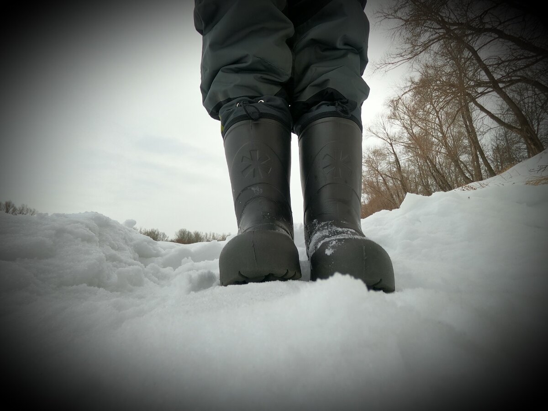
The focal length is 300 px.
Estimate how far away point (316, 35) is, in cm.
65.4
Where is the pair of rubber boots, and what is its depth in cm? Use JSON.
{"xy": [319, 201], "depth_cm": 57.5}
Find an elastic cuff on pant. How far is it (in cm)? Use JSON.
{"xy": [255, 111], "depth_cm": 57.9}
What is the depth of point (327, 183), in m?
0.575
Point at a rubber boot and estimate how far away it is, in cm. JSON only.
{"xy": [338, 206], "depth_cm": 55.8}
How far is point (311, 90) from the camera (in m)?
0.641
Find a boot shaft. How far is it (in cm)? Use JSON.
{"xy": [260, 174], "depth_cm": 57.2}
